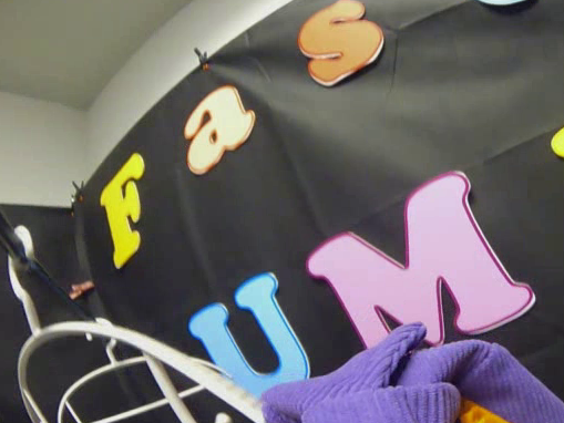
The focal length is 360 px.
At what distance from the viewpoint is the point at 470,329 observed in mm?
454

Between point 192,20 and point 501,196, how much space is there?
76.30 inches

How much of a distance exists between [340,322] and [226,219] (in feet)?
1.183

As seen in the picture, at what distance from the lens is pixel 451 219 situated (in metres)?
0.499

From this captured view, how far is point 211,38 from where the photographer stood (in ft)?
4.921

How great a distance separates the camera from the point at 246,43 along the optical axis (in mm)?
913

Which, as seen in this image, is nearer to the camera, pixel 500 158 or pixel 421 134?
pixel 500 158

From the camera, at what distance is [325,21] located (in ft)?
2.511

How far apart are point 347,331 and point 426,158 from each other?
1.211 feet

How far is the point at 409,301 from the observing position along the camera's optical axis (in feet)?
1.719

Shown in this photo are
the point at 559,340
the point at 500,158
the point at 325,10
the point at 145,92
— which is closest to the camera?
the point at 559,340

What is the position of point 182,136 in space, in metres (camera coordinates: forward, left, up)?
(0.950, 0.294, 0.230)

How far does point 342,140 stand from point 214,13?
1468 millimetres

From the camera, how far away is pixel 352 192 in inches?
24.41

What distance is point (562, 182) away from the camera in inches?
15.79

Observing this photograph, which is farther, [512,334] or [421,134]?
[421,134]

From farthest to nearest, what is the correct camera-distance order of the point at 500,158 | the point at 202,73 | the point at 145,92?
1. the point at 145,92
2. the point at 202,73
3. the point at 500,158

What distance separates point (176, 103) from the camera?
1.017 metres

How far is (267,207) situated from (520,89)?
0.545 meters

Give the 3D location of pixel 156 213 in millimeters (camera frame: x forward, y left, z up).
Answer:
(952, 359, 0)

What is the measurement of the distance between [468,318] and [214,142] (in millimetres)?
718

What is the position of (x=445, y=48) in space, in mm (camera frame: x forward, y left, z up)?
(569, -283, 372)
